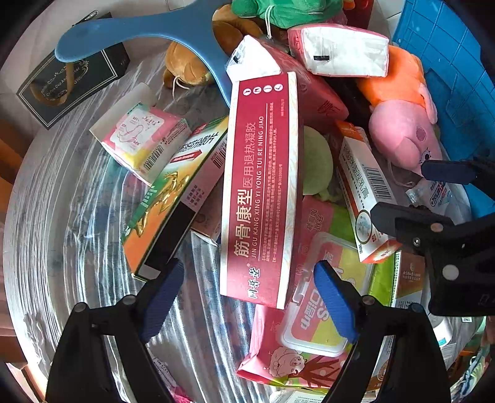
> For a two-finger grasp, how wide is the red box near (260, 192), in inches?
1.8 inches
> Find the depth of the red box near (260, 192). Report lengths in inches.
4.0 inches
